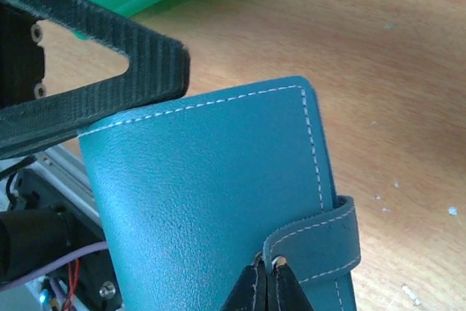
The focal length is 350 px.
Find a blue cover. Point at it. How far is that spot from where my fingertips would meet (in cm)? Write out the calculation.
Where the fingertips would meet: at (266, 284), depth ≈ 9.5 cm
Blue cover: at (203, 179), depth ≈ 9.4 cm
Ahead = object depth - fingertip depth = 9.4 - 9.5 = -0.1 cm
Right of the fingertips ≈ -1.7 cm
Down from the fingertips ≈ -2.9 cm
Straight-line distance = √(ahead² + right² + down²) = √((-0.1)² + (-1.7)² + (-2.9)²) = 3.4 cm
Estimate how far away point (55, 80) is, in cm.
38.3
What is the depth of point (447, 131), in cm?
19.7
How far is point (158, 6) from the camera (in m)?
0.311
